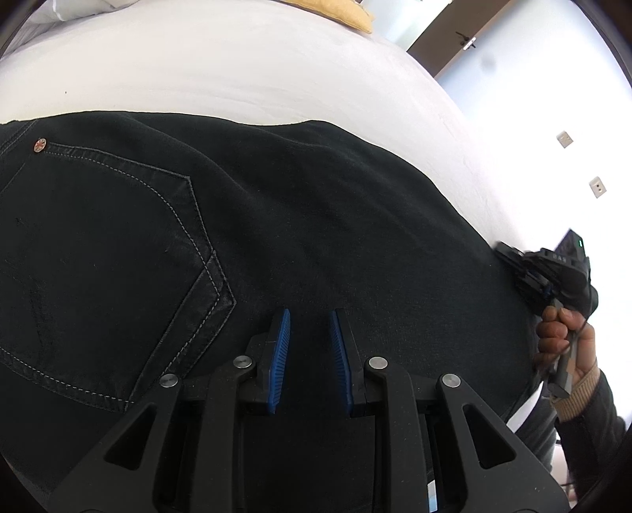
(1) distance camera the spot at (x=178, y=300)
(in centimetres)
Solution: around 11.6 centimetres
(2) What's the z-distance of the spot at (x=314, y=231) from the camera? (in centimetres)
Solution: around 15.5 centimetres
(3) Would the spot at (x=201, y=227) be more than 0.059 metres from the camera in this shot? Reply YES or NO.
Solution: YES
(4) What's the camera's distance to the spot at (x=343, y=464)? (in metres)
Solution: around 0.100 metres
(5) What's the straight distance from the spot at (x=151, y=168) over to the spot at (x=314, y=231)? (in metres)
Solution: around 0.120 metres
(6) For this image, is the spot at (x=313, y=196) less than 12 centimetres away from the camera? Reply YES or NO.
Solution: NO
